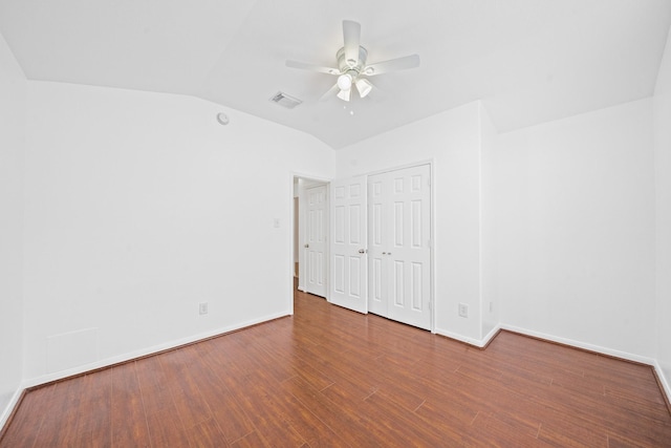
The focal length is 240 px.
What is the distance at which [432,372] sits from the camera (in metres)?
2.13

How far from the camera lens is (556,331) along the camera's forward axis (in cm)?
276

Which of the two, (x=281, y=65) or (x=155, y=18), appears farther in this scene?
(x=281, y=65)

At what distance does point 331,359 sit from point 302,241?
2.78 meters

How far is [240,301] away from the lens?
10.1ft

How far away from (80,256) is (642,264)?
5.16 meters

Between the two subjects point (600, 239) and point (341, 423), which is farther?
point (600, 239)

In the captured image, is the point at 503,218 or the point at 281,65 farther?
the point at 503,218

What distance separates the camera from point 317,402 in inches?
69.6

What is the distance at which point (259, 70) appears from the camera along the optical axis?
7.77ft

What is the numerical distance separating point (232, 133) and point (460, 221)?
9.64 ft

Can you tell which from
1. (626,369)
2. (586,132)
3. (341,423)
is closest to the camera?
(341,423)

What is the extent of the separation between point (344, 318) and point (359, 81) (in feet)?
9.42

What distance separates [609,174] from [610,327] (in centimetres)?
154

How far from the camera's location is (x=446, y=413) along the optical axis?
5.43 ft

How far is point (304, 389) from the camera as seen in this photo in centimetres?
191

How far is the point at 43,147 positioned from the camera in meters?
2.03

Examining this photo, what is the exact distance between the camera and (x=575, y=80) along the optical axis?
2.20m

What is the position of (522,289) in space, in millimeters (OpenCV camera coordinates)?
(2304, 800, 3016)

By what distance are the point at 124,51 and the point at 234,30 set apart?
90 centimetres

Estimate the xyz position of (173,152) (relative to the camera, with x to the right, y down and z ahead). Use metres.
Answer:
(-1.74, -0.77, 2.64)

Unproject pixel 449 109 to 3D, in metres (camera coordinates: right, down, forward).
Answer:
(1.32, -1.32, 2.83)

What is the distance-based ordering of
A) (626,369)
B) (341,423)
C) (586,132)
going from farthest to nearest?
(586,132) → (626,369) → (341,423)
